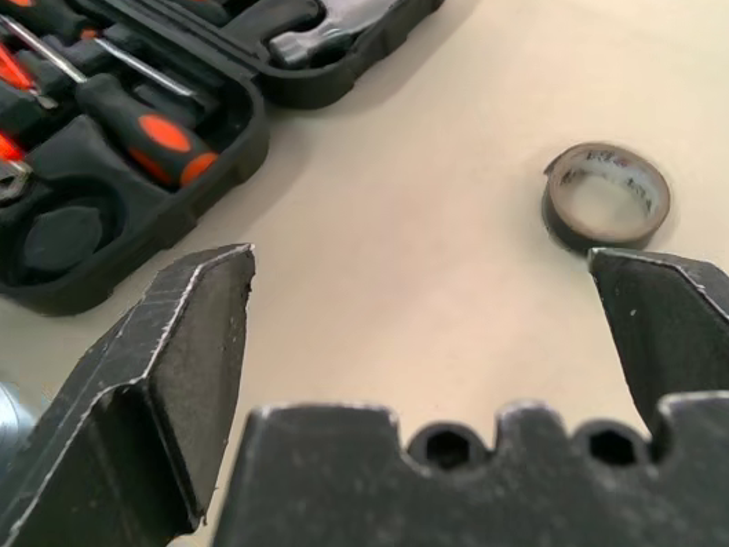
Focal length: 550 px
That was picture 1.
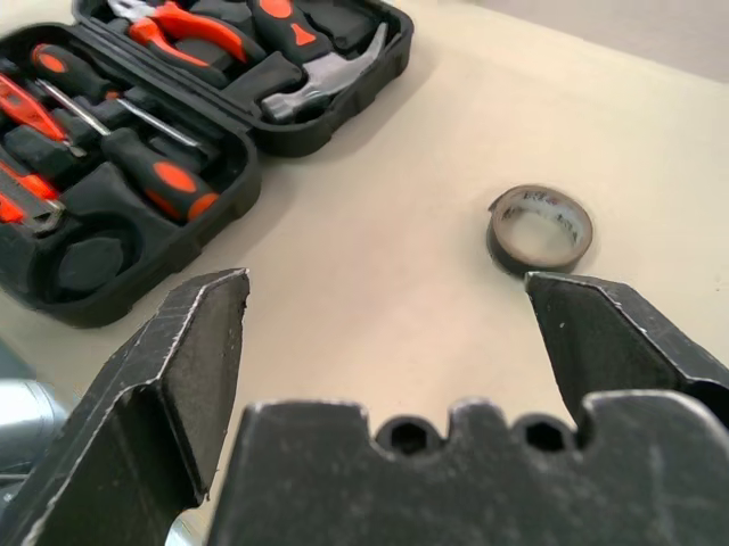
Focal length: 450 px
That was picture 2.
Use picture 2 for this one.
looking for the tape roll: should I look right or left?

right

